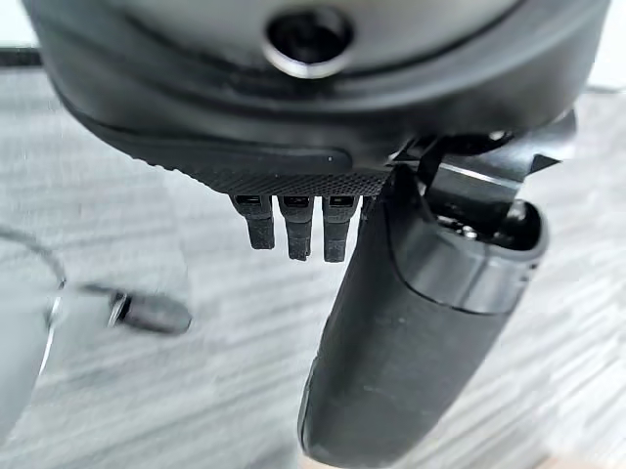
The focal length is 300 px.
The range from the camera to pixel (182, 336) is 540 millimetres.
In this photo, of pixel (145, 389) and pixel (497, 430), the one closer to the camera is pixel (145, 389).
The camera sees pixel (425, 128) at a depth of 49 millimetres.
The distance between the lens and pixel (163, 36) is 39 millimetres.
